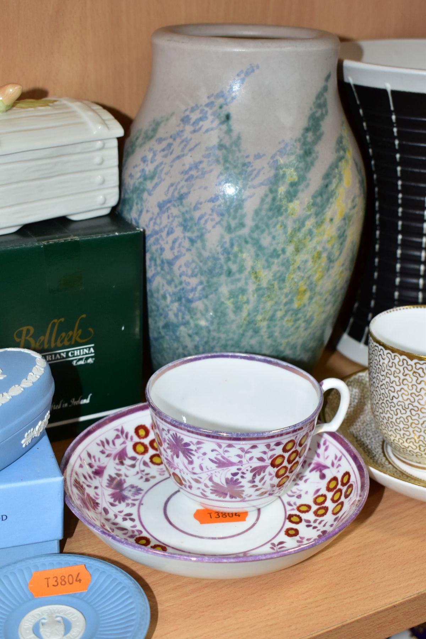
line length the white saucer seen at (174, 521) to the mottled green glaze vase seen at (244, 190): 166 millimeters.
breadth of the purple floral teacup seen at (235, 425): 77 millimeters.
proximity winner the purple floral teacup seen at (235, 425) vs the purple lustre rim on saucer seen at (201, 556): The purple lustre rim on saucer.
